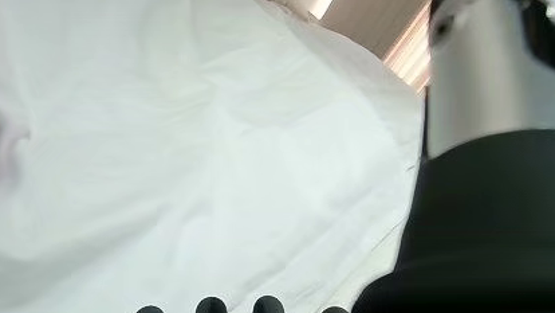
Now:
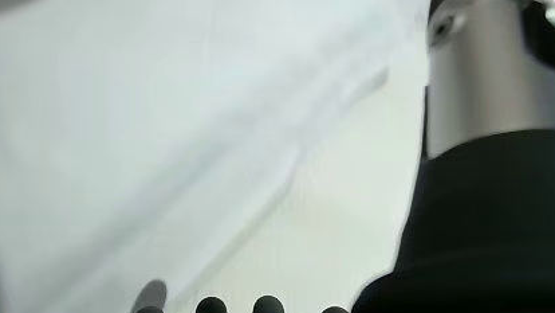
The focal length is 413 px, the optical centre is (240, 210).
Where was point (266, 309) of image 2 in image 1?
on the gripper
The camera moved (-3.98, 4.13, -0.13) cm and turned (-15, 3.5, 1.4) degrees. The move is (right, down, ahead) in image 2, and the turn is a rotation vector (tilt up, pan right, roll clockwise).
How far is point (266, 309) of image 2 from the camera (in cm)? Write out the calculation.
In image 1: it moves with the camera, so can't triangulate
Depth by eye ≈ 19.1 cm
